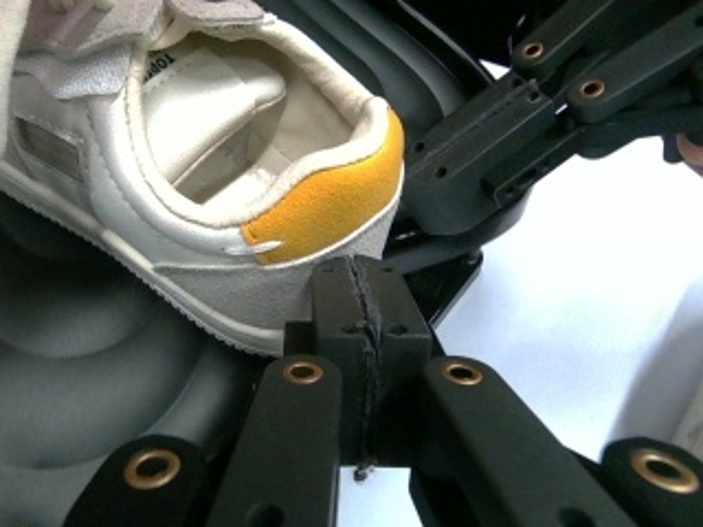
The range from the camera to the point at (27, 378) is 126 mm.
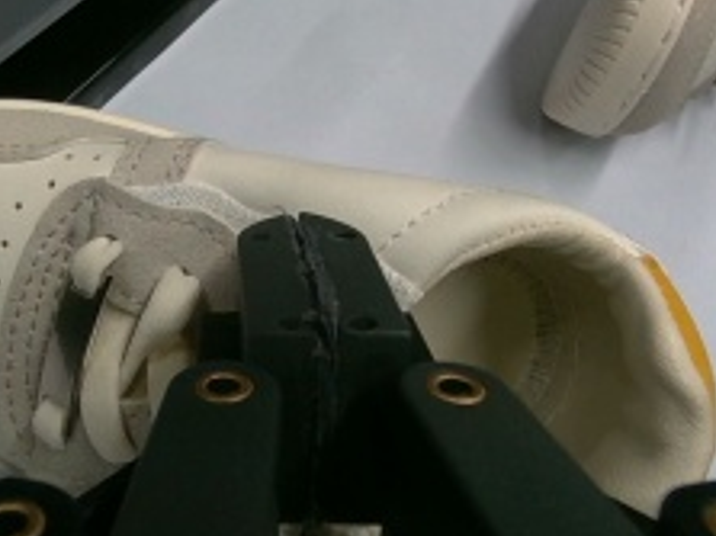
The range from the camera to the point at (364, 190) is 119 mm.
